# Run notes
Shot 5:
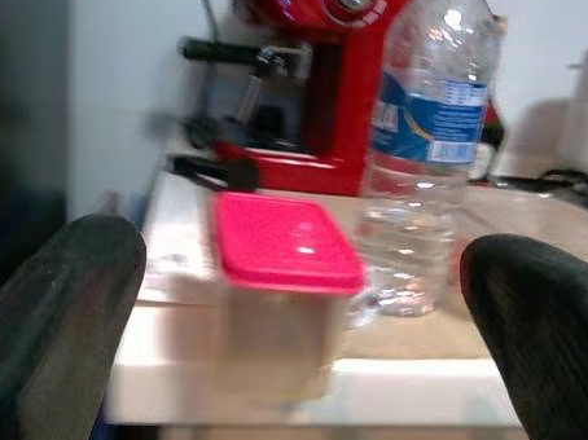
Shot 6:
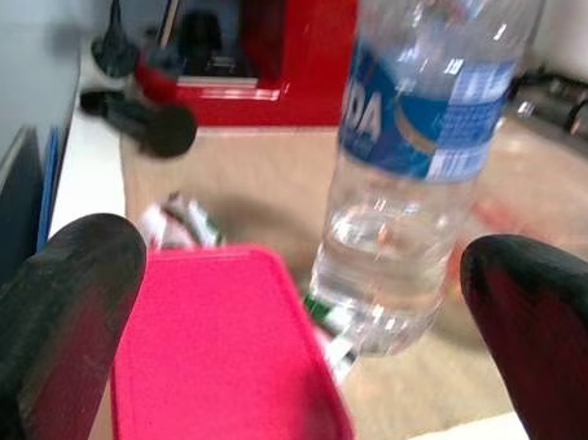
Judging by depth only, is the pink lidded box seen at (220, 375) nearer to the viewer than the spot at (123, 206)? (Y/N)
Y
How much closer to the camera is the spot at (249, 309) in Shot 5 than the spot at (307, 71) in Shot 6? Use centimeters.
25.9 centimeters
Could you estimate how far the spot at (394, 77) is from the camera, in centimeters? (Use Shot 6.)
18.2 centimeters
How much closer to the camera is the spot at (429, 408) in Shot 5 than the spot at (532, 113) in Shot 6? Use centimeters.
30.8 centimeters
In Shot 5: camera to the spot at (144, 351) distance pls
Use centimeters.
26.7 centimeters
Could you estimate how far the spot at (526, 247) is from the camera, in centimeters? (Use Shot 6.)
9.0 centimeters
